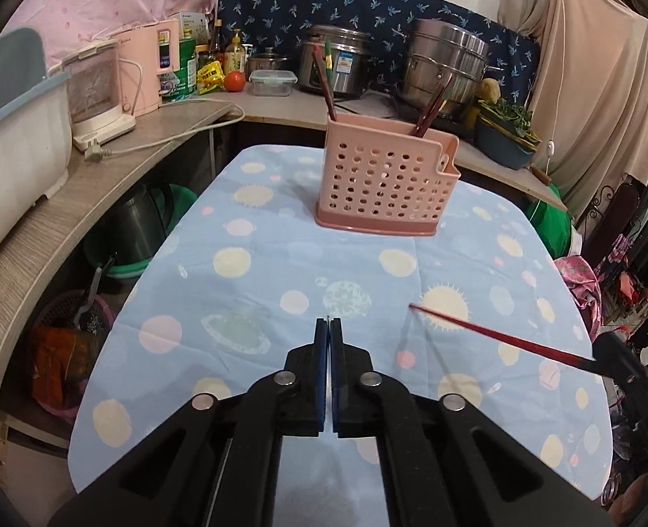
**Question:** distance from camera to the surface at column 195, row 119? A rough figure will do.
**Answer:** 45 cm from the camera.

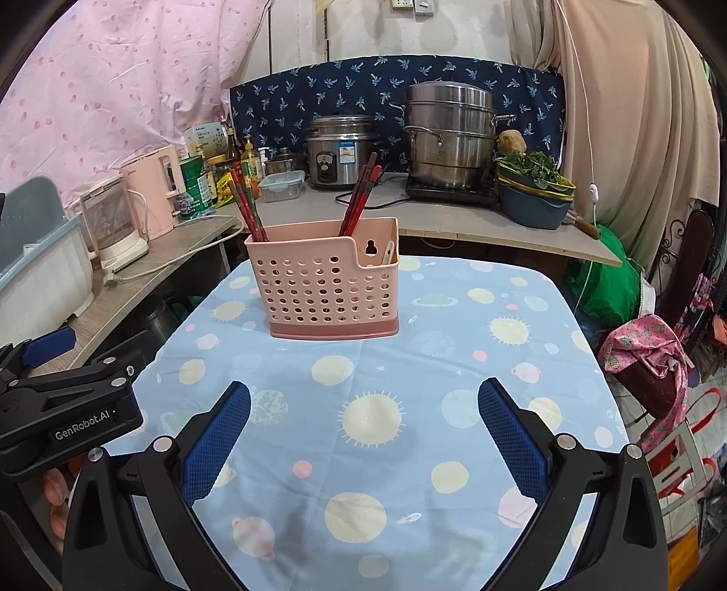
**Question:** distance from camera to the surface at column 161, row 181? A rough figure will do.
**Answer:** 58 cm from the camera.

